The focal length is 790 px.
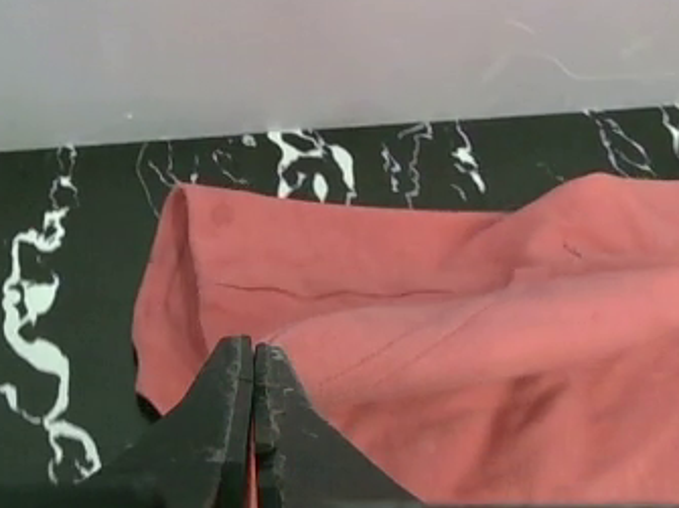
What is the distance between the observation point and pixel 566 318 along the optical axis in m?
0.315

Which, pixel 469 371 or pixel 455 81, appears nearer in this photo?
pixel 469 371

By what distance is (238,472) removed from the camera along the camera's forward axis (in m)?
0.088

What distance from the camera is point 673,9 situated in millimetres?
384

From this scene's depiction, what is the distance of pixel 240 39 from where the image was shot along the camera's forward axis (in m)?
0.333

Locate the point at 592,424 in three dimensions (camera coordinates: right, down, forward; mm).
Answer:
(104, 70, 334)

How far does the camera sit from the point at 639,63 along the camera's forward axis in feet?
1.363

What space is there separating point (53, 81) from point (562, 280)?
22.8 cm

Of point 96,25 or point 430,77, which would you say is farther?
point 430,77

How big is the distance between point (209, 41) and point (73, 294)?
121mm

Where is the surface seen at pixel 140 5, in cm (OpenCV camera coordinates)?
(-7.8, -9.7, 30.3)

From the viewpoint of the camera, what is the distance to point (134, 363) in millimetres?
317

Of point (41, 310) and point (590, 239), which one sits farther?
point (590, 239)

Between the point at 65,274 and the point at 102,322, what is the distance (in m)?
0.028

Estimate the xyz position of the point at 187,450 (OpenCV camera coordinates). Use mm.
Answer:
(-18, 24, 93)

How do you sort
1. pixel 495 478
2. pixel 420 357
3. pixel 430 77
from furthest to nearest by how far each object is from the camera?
pixel 430 77 > pixel 495 478 > pixel 420 357

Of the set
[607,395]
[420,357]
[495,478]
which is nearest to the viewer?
[420,357]

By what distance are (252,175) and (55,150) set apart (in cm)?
9.3

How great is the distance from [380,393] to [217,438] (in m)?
0.192

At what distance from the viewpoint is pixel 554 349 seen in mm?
314

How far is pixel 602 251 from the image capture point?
36.1 centimetres

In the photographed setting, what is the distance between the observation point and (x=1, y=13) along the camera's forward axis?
0.289 meters

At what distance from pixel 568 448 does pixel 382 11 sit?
0.646 feet
